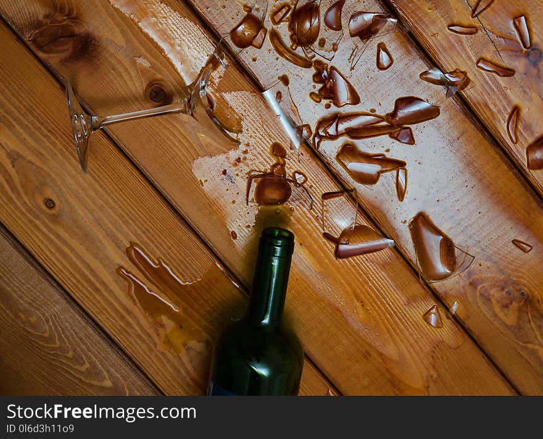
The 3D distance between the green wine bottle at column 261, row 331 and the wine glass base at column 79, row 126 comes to 223 millimeters.
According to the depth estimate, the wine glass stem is 534 millimeters from the camera.
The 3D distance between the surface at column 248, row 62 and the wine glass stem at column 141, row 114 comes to 98 millimeters.
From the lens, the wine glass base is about 529 millimeters away.
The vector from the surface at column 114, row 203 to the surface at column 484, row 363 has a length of 352 millimeters.
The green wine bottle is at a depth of 506 millimeters.
